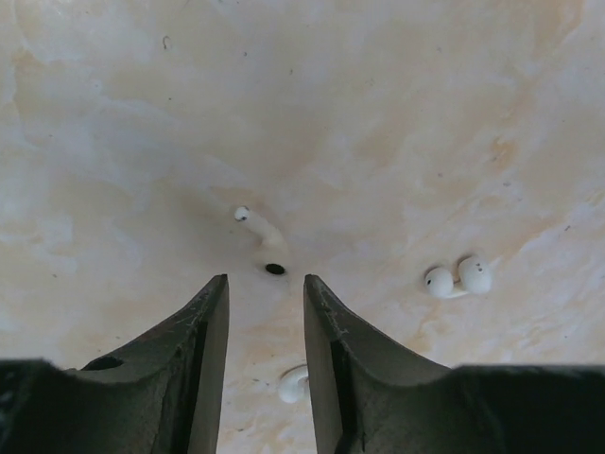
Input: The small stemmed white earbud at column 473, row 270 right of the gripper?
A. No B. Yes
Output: B
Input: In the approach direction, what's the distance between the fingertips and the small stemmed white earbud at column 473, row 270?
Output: 19 millimetres
